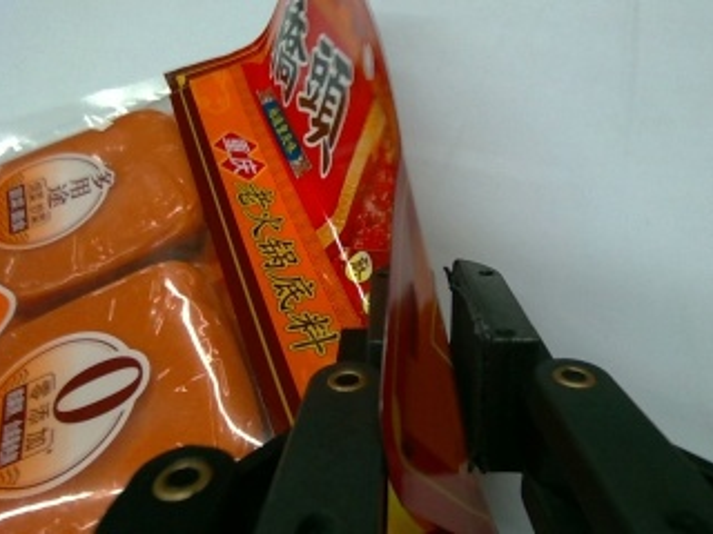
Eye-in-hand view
The range from the camera to the spot at pixel <375, 156> is 12 centimetres.
The distance between the lens and the spot at pixel <549, 172> is 14 centimetres.
The depth of the spot at pixel <593, 30> is 18 centimetres.
Measured point to point, the spot at pixel <593, 30> and the spot at pixel <375, 156> are 12 centimetres apart.
A straight line from the spot at pixel <168, 159> to the spot at pixel <281, 446> would be 11 centimetres long.
Measured point to point, the spot at pixel <232, 366> and the spot at pixel <442, 156> are 9 centimetres apart.
